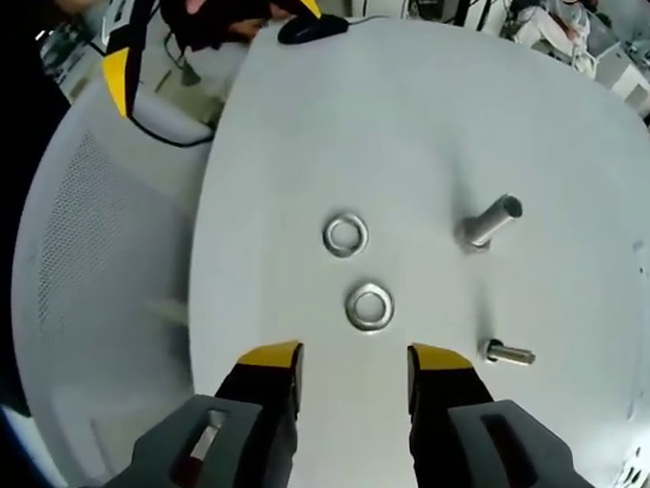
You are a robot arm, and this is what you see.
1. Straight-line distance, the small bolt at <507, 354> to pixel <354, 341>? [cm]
about 11.1 cm
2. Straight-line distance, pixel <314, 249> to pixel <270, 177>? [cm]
about 8.0 cm
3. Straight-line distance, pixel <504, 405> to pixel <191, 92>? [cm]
about 121.9 cm
